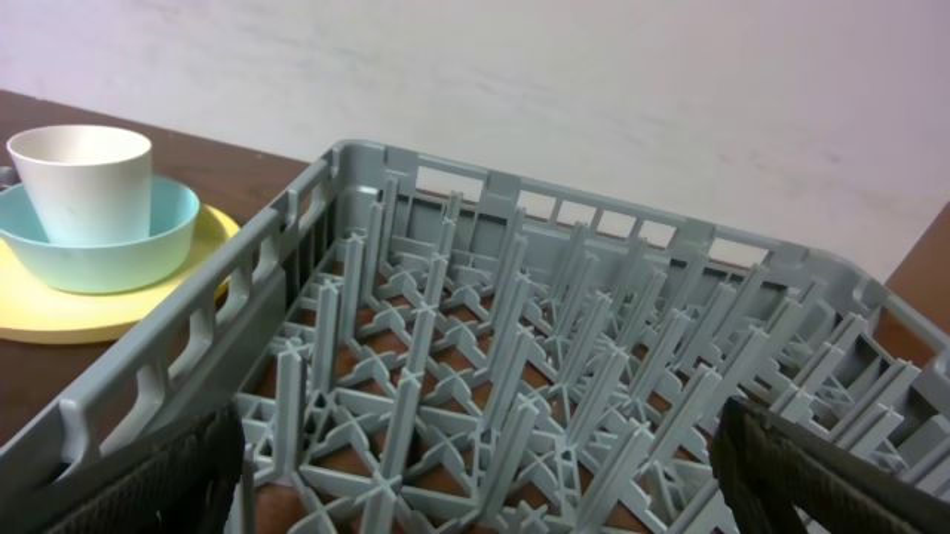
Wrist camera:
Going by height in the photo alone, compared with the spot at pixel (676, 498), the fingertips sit higher.
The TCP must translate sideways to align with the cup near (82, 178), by 244 millimeters to the left.
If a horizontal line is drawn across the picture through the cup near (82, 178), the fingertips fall below it.
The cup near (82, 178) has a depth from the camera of 298 millimeters.
